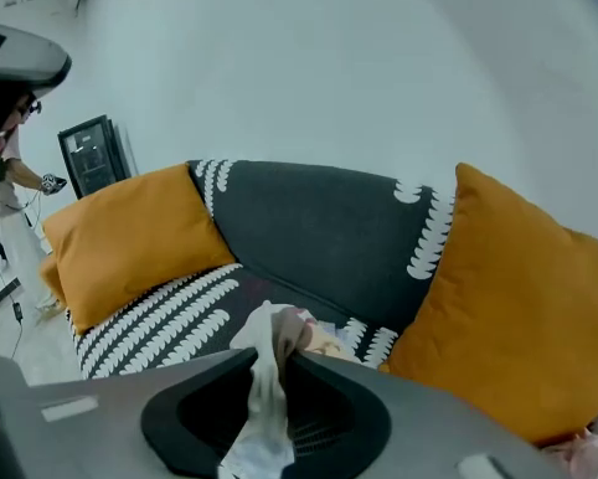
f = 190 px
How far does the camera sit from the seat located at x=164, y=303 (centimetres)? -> Close to 38.7 centimetres.
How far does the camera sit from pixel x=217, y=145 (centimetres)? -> Close to 55.8 centimetres.
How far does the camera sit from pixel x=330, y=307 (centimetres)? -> Close to 43.6 centimetres.
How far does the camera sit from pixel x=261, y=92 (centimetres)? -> Close to 41.5 centimetres.
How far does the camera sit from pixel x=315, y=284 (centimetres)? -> Close to 44.5 centimetres.
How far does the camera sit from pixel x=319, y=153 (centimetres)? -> Close to 41.8 centimetres.
